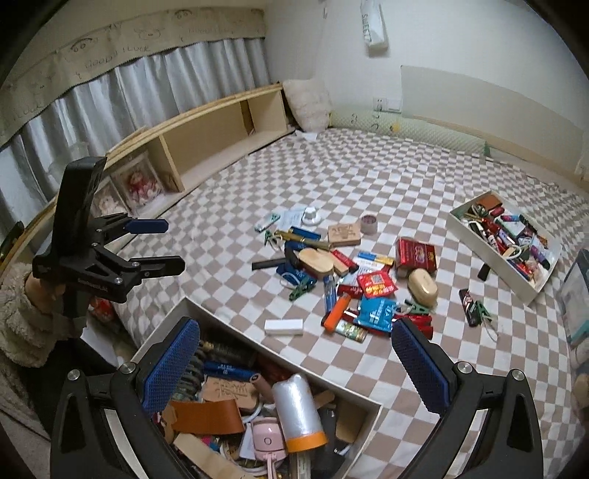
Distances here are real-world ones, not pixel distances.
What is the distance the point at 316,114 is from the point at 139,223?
1.138 m

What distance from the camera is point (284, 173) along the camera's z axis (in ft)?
2.691

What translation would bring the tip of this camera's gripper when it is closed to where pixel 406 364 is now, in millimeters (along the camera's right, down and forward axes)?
(51, 16, -39)

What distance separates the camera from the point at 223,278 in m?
0.487

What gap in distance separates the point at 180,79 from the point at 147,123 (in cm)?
30.2

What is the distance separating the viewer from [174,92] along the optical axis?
2.642 ft

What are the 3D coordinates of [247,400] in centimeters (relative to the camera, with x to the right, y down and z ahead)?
(-6.4, 18.9, 24.5)

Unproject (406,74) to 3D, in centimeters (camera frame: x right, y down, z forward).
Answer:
(58.2, -95.3, 81.9)

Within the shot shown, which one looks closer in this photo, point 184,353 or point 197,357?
point 184,353

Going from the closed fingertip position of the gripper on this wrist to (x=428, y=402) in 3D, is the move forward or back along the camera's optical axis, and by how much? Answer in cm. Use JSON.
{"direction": "back", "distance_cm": 6.5}

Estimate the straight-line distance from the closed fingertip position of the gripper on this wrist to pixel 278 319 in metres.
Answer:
0.285

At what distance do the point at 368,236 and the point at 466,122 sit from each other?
3.320 feet

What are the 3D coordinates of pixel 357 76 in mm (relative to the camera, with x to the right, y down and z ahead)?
(347, -1021, 983)

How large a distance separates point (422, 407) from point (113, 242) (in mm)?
966

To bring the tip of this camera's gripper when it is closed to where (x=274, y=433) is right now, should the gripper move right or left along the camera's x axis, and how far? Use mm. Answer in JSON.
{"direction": "left", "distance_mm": 26}

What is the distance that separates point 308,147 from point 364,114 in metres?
0.441

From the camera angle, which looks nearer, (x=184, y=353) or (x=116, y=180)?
(x=184, y=353)

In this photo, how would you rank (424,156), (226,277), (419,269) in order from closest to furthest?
(419,269) < (226,277) < (424,156)

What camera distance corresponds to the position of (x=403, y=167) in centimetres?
74.3

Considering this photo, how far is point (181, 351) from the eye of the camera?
8.7 cm

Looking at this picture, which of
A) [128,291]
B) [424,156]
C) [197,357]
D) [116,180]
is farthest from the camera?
[424,156]

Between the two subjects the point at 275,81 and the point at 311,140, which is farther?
the point at 275,81

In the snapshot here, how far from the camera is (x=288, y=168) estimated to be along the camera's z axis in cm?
84.6

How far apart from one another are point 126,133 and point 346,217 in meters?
1.009

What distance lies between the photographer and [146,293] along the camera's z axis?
0.462 m

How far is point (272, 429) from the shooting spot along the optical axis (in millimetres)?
198

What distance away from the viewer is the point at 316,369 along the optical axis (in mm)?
320
